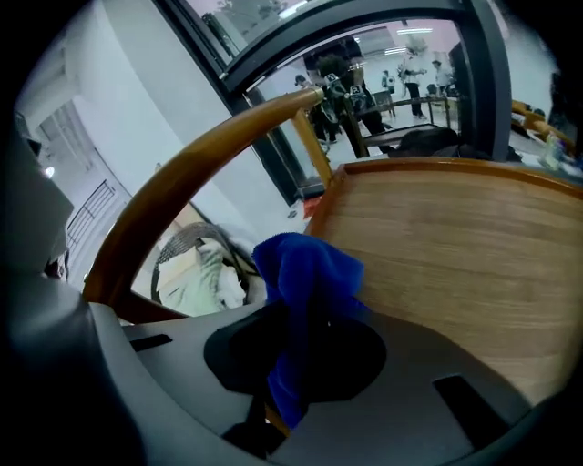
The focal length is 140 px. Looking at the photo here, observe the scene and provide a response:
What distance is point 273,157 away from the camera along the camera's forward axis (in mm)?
614

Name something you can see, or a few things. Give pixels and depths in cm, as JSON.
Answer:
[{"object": "blue cloth", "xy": [305, 278], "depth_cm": 9.4}]

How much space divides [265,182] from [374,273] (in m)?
0.597

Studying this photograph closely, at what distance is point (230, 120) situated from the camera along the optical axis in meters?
0.081

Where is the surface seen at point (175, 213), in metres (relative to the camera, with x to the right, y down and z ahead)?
(-0.075, -0.011, 0.068)

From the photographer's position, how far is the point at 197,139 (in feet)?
0.223

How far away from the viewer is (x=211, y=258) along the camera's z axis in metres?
0.552

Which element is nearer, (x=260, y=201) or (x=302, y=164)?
(x=260, y=201)

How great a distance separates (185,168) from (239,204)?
0.462 m

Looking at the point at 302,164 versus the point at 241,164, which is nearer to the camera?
the point at 241,164

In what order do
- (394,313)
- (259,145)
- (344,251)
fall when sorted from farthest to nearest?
(259,145) > (344,251) > (394,313)

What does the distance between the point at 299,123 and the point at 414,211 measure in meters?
0.162

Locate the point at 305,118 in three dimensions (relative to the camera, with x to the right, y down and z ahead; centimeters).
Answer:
(1.0, -13.8, 14.0)

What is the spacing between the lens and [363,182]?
17.4cm

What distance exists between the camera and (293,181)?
742 mm

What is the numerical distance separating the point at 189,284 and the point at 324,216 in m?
0.560

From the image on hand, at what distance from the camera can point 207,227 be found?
0.571 m

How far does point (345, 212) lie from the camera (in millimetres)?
159
